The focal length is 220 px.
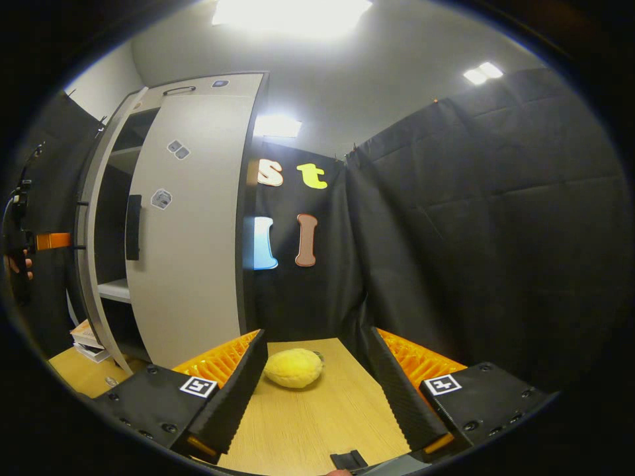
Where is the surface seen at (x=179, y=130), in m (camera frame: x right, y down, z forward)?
(-0.289, -0.260, 0.320)

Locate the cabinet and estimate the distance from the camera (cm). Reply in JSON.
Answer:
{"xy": [190, 218], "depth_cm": 35.7}

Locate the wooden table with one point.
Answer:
(315, 422)

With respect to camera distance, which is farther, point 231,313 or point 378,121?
point 378,121

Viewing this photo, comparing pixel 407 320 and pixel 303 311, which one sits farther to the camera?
pixel 303 311

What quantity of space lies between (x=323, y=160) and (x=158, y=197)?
122.1 centimetres

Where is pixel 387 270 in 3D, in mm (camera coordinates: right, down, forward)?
(355, 187, 1023)

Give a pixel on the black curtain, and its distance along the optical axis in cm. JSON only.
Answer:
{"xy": [474, 231], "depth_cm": 62.4}

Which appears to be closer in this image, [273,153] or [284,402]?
[284,402]

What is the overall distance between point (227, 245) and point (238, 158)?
217 mm

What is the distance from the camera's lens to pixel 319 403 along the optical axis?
44.0cm

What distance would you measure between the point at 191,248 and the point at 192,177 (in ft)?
0.524

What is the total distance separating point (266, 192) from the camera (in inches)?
41.41

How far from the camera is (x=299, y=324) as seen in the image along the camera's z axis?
1.073m

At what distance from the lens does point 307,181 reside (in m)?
1.236

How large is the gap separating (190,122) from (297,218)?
84.0 cm

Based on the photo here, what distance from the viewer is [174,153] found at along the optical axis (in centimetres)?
32.1

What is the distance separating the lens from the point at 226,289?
0.405 m

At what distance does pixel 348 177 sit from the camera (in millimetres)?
1366

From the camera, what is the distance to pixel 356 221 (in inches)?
50.27
